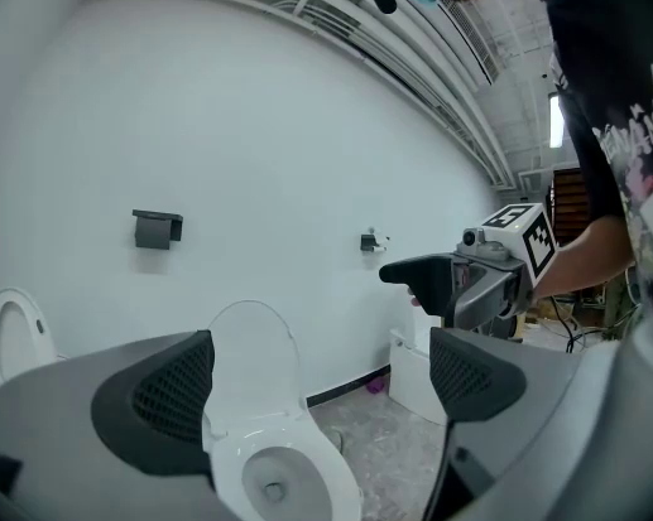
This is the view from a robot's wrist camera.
[INFO] the spot at pixel 179,304 distance from the spot at pixel 321,278 (metres): 0.700
[INFO] the spot at pixel 178,292 distance from the spot at pixel 345,292 (metres): 0.869
[INFO] the spot at pixel 425,136 distance from the spot at pixel 178,241 (metres): 2.230
[INFO] the spot at pixel 321,278 distance from lens (metres): 1.056
[INFO] depth diff the spot at pixel 382,91 - the spot at pixel 178,241 (metres): 0.568
